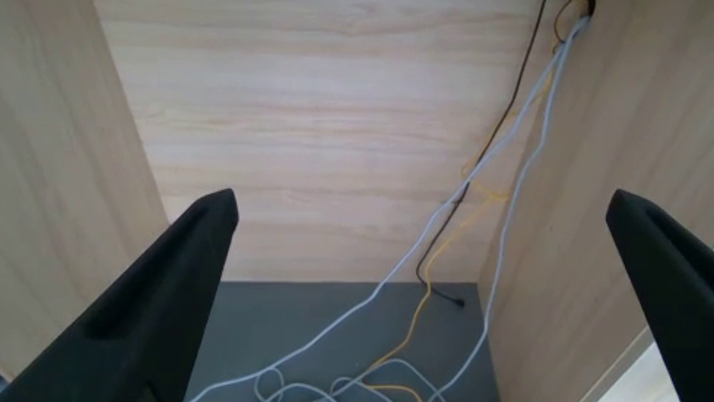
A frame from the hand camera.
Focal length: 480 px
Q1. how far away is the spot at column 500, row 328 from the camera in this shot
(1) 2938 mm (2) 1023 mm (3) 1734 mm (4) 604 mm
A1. 2

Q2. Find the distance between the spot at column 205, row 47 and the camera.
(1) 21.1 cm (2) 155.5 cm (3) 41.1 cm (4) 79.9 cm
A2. 4

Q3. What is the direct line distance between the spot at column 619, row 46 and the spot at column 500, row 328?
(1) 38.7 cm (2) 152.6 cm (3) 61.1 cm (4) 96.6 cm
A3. 3

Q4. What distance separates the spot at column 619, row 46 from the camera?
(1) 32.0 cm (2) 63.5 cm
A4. 2

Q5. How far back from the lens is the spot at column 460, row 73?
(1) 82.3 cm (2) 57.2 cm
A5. 1

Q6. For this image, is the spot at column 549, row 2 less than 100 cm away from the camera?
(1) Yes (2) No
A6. 1

